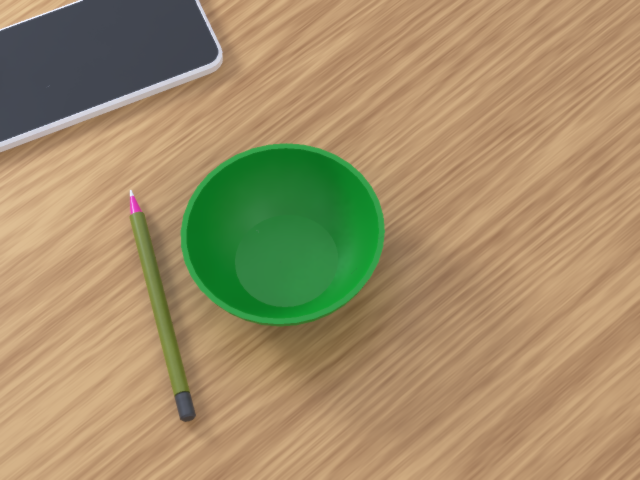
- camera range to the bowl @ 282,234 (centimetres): 92
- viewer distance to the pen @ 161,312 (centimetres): 89
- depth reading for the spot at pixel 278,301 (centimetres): 90
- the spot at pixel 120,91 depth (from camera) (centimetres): 96
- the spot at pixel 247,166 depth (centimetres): 91
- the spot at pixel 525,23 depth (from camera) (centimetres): 98
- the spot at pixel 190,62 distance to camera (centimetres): 97
